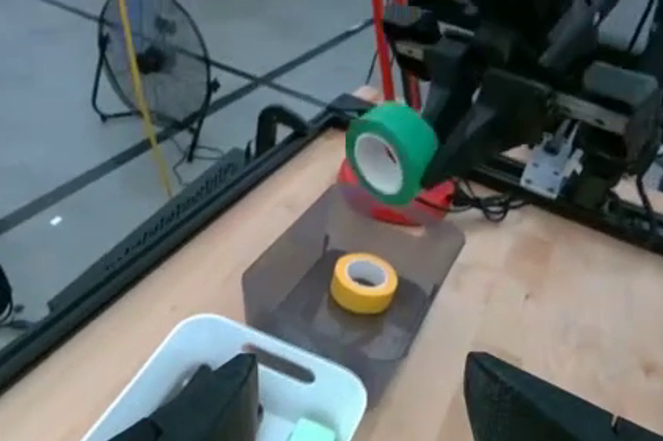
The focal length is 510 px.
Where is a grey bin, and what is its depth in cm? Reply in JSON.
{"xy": [294, 276], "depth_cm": 49.3}
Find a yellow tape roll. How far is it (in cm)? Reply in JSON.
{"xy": [365, 283], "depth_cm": 49.7}
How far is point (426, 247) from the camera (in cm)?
50.6
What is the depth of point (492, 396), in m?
0.092
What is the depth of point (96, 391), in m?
0.391
